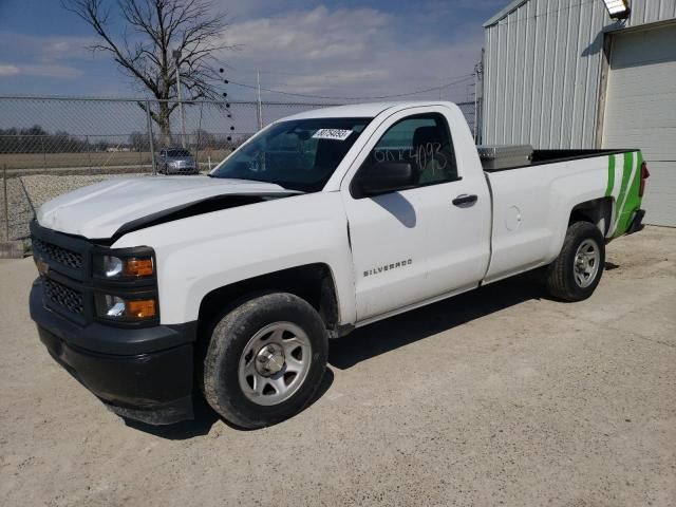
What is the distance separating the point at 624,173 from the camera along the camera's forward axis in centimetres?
557

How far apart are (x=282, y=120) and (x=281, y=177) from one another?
1.01 m

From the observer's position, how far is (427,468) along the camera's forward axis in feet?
9.43

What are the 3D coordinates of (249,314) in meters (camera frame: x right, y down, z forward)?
(-0.50, 0.34, 3.08)

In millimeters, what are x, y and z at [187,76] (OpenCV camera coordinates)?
(-9233, -10852, 33594)

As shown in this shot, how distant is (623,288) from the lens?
19.4 feet

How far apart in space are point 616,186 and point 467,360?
2680mm

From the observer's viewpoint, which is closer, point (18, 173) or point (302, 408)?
point (302, 408)

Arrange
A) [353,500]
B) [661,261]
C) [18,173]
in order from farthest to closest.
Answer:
[18,173]
[661,261]
[353,500]

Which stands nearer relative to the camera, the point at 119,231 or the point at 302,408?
the point at 119,231

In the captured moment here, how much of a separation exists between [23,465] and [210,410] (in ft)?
3.52

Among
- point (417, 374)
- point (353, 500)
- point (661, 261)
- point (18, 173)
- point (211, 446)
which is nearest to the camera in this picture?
point (353, 500)

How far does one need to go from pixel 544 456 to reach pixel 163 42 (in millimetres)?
36877

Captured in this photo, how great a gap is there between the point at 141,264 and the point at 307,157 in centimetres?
161

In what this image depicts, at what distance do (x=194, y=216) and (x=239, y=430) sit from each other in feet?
4.39

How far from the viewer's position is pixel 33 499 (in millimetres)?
2748

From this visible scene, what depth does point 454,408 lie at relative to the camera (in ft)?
11.4

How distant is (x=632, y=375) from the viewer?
3.85 metres

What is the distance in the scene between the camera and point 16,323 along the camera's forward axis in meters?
5.25

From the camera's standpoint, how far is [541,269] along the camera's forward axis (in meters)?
5.35

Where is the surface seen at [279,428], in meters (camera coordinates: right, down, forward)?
(-0.36, 1.06, 3.33)

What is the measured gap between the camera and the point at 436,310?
5363 mm

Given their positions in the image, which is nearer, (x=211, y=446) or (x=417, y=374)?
(x=211, y=446)
